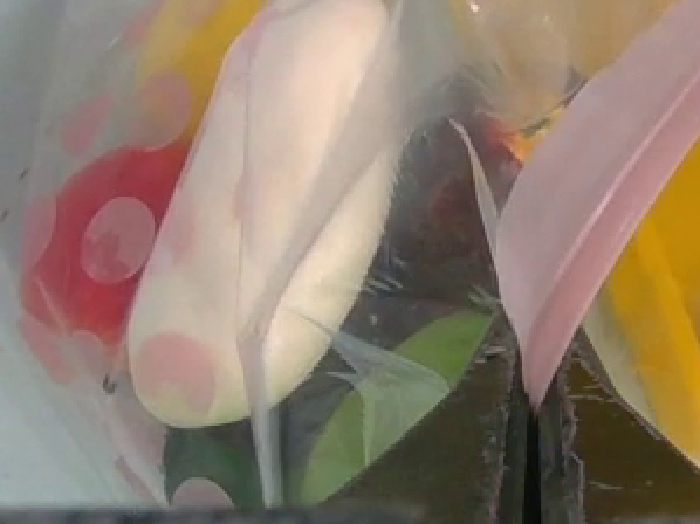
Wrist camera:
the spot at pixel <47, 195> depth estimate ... 37.0 cm
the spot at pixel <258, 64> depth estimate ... 26.5 cm
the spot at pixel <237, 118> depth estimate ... 27.1 cm
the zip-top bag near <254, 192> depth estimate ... 26.9 cm
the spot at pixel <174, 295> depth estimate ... 28.2 cm
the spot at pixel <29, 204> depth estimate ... 38.6 cm
